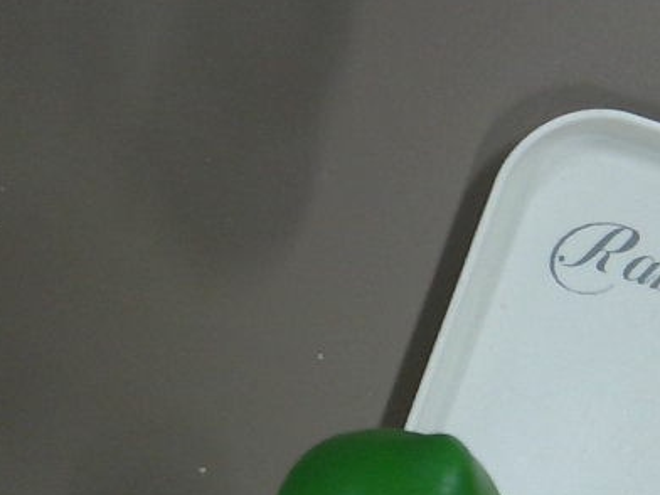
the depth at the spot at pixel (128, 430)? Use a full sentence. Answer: The camera depth at the spot at pixel (128, 430) is 290 mm.
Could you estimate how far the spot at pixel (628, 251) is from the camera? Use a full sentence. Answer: The depth of the spot at pixel (628, 251) is 273 mm.
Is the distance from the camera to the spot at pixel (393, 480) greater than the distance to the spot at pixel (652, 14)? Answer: nope
